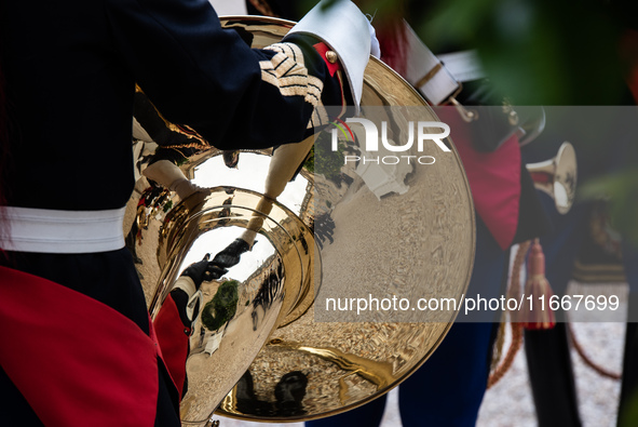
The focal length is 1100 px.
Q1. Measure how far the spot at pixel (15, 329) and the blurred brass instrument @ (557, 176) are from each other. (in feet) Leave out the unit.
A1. 3.5

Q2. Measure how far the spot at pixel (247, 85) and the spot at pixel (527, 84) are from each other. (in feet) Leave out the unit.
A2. 1.7

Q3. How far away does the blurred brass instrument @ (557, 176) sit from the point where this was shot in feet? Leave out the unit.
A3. 6.3

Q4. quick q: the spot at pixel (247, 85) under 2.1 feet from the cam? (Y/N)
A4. N

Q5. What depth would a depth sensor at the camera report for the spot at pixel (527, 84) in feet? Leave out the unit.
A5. 2.6

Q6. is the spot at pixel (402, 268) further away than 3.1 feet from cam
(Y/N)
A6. Y

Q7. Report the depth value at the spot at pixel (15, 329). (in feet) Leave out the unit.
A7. 4.0

